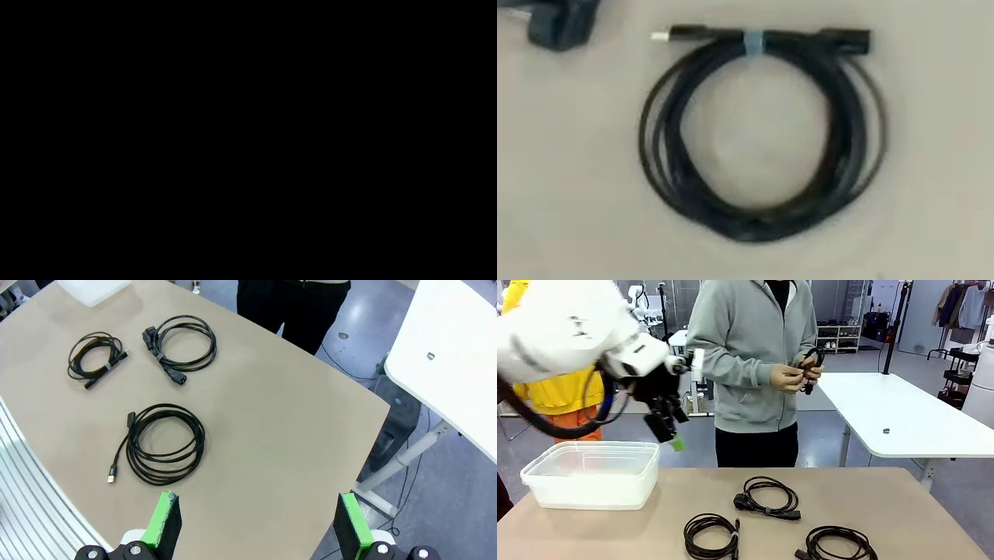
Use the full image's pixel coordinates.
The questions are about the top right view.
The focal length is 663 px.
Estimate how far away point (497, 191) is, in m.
0.460
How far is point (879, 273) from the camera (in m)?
0.407
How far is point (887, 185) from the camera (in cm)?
40.5
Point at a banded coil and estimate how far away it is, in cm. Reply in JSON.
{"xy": [759, 134], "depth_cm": 42.3}
